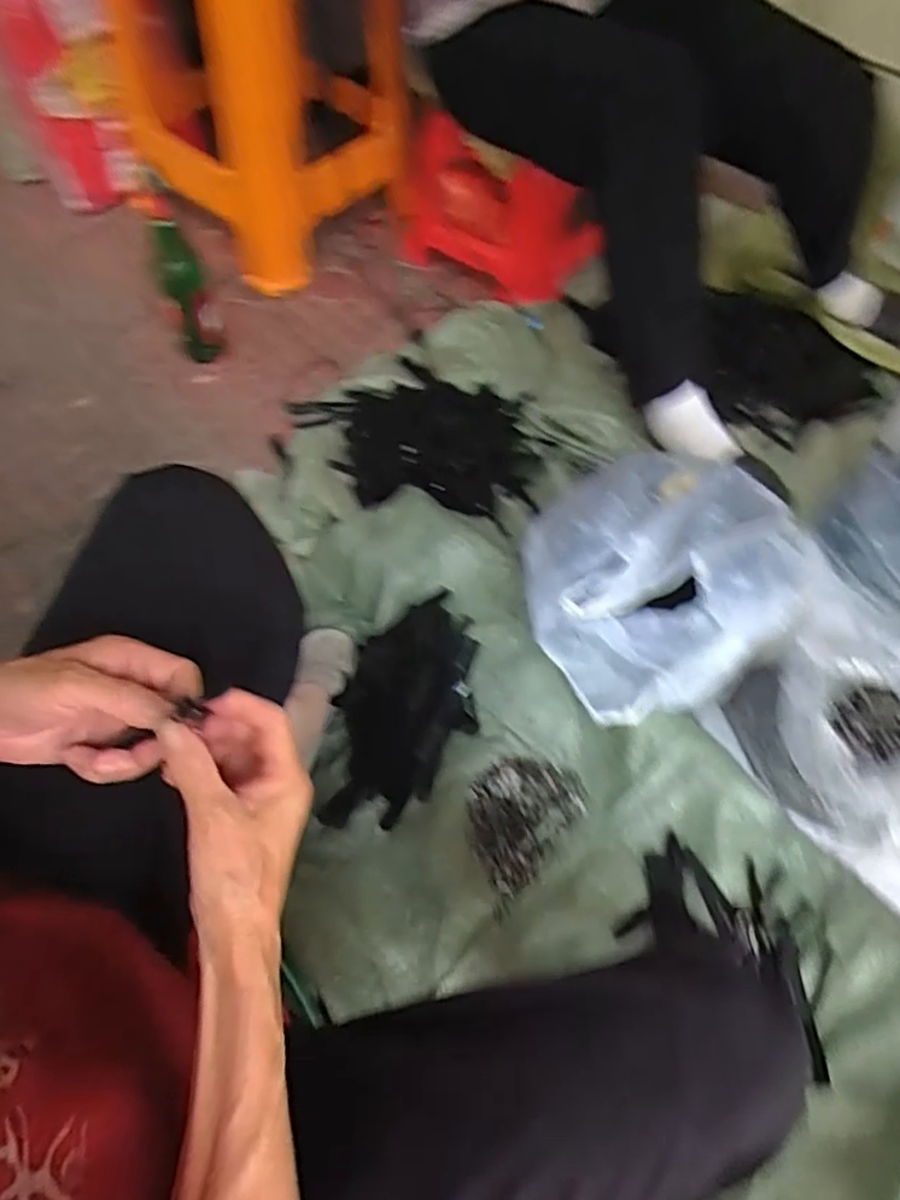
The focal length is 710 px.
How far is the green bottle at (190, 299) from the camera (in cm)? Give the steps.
Endpoints: (163, 217), (202, 364)
Actual span ≈ 22.7 cm
Apparent span = √((202 − 163)² + (364 − 217)²) = 152 px
Depth = focal length × actual span / apparent span = 710 × 22.7 / 152 = 106.0 cm
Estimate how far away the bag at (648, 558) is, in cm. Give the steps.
Endpoints: (522, 574), (807, 574)
Actual span ≈ 32.8 cm
Apparent span = 807 − 522 = 285 px
Depth = focal length × actual span / apparent span = 710 × 32.8 / 285 = 81.7 cm
